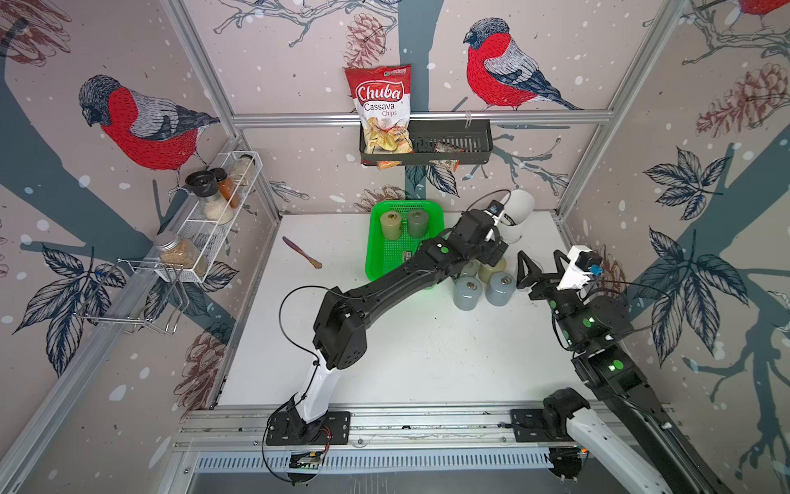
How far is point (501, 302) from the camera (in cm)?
96.7
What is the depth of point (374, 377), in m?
0.83
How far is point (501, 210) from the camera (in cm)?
69.7
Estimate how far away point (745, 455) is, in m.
0.61
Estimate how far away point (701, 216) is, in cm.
68.7
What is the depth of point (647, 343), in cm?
84.9
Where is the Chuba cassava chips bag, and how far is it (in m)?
(384, 117), 0.852 m
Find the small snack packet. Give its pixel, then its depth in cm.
(442, 147), 92.5 cm
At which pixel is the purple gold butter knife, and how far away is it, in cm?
(317, 264), 106.9 cm
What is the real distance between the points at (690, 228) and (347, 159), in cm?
100.9
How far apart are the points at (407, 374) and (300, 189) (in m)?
0.80
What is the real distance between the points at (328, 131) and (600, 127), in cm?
90.0
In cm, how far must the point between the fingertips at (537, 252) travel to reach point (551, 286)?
10.9
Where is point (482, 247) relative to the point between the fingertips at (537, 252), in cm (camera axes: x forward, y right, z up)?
4.3, -11.0, 1.0
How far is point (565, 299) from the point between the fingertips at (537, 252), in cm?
12.8
